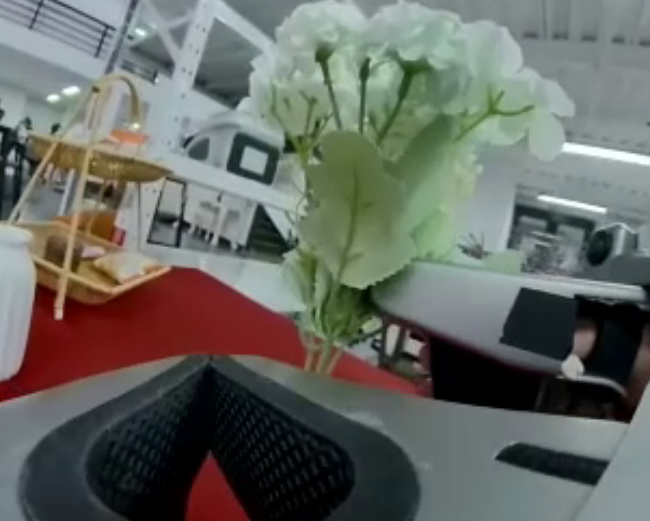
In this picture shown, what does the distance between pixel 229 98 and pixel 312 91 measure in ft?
4.790

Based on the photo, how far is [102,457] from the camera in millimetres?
55

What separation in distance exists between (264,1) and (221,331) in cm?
135.6

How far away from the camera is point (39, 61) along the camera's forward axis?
10.064 ft

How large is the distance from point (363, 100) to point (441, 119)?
0.031 m

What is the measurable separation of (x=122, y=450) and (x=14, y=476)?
0.026 meters

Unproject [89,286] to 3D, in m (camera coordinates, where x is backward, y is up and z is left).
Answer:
(-0.311, -0.041, 0.261)

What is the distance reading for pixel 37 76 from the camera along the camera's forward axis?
3.130 metres

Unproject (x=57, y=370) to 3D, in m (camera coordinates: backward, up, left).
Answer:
(-0.227, -0.114, 0.227)

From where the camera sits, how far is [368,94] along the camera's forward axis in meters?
0.119

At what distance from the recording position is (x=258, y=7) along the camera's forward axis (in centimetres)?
116.8

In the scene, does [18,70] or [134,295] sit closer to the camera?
[134,295]

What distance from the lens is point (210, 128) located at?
0.967 metres

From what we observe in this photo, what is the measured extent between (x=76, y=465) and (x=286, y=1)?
152.5 cm

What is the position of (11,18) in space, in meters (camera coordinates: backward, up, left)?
(-2.503, 3.650, 4.464)

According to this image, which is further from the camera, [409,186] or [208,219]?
[208,219]

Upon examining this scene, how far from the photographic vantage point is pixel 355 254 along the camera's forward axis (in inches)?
5.09

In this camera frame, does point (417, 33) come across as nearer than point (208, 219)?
Yes

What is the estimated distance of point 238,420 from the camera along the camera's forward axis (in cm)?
9.4

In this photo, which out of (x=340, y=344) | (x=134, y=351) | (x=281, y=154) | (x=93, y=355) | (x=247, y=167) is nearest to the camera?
(x=340, y=344)

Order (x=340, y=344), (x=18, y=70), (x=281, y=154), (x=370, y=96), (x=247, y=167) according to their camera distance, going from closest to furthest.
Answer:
(x=370, y=96) → (x=340, y=344) → (x=247, y=167) → (x=281, y=154) → (x=18, y=70)

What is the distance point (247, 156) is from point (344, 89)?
98.9cm

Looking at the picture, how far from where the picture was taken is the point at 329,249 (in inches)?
5.26
